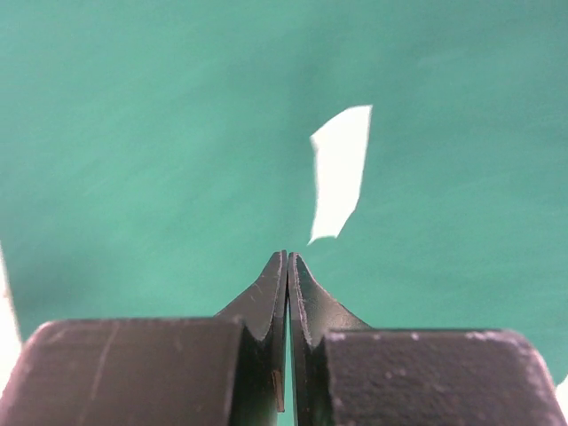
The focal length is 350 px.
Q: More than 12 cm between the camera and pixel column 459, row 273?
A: yes
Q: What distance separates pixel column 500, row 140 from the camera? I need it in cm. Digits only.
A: 23.6
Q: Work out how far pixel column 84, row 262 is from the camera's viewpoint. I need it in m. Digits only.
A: 0.361
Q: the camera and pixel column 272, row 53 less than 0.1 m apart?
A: no
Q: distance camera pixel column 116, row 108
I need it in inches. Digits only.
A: 10.9
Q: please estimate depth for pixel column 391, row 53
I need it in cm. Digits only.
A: 22.4
